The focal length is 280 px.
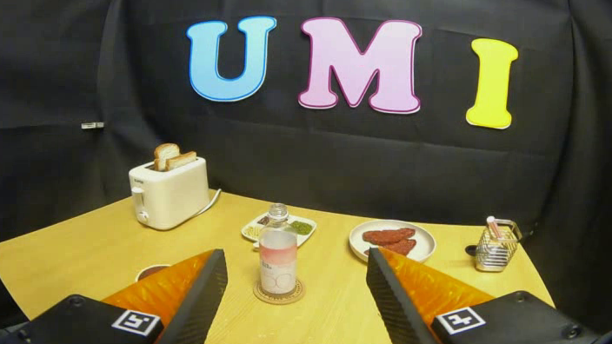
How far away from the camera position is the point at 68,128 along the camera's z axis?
32.98 inches

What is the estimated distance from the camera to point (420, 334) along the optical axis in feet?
0.243

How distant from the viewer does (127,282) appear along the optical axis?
16.24 inches

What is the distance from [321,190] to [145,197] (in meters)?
0.496

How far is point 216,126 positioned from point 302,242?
52.4cm

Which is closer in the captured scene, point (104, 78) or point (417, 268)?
point (417, 268)

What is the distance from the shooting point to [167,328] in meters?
0.075

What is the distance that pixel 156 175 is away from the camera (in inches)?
23.41

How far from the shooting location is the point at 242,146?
0.880 meters

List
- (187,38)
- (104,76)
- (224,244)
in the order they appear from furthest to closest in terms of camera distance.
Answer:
(104,76) > (187,38) > (224,244)

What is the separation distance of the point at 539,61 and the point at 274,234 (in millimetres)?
906

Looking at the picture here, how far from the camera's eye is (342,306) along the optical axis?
401 mm

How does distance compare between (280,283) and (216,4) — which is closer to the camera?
(280,283)

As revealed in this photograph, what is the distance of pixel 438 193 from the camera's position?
776 mm

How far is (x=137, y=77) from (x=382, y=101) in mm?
922

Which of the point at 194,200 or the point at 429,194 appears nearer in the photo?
the point at 194,200

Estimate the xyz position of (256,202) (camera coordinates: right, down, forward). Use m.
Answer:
(-0.147, 0.107, 0.835)

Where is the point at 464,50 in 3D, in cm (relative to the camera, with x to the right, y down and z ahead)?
(45.1, -37.4, 64.1)

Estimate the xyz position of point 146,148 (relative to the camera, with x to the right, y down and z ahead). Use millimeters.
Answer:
(-636, -88, 1010)

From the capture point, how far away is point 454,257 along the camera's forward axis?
555 mm

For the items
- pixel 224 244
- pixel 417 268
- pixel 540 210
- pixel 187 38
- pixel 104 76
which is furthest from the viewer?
pixel 104 76

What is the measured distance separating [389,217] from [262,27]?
0.769 m

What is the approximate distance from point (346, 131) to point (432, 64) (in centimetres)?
33.0
